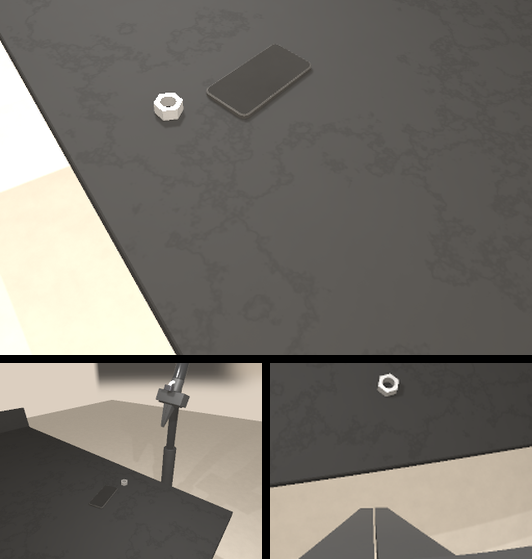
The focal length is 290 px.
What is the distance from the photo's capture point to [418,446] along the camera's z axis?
471 mm

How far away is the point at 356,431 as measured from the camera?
458 mm

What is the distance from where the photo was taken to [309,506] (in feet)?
3.402

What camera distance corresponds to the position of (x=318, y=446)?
17.40 inches

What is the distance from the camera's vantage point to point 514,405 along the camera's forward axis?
1.718ft

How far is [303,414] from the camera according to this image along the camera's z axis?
0.449 m

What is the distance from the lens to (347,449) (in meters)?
0.449
